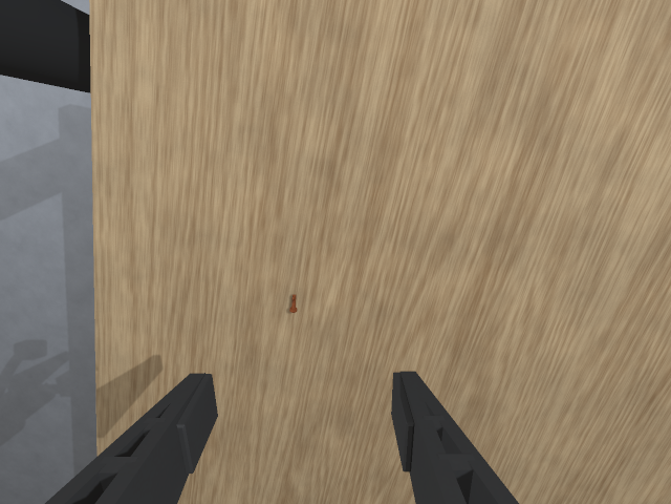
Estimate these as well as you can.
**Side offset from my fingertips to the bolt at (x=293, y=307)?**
left 3.4 cm

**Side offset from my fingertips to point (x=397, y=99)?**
right 6.3 cm

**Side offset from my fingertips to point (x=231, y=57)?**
left 7.8 cm

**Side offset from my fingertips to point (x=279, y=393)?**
left 5.5 cm

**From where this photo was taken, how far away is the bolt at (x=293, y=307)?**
about 34.7 cm

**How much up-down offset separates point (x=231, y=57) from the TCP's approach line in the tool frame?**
up 13.8 cm

